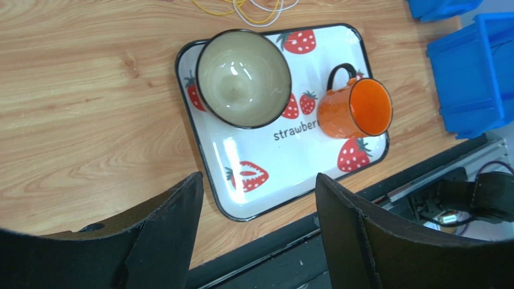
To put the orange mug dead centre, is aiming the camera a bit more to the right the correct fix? yes
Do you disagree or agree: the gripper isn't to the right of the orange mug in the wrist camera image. agree
